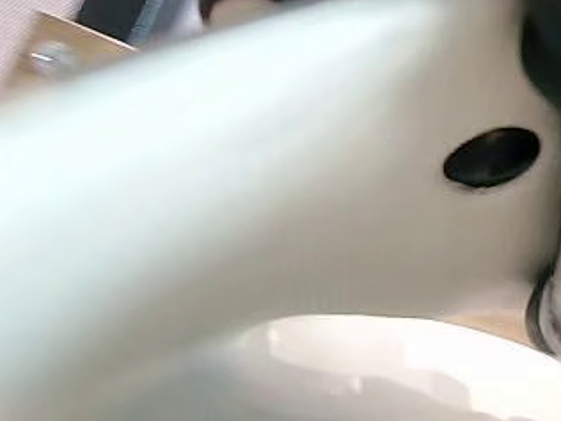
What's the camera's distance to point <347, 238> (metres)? 0.077 m from the camera.
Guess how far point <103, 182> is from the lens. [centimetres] About 6.6 cm from the camera.
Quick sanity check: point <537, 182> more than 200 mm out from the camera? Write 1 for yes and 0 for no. 0
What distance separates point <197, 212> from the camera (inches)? 2.8 in.
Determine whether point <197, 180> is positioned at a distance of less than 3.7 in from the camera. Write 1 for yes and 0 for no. 1
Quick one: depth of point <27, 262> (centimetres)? Depth: 7.0 cm.
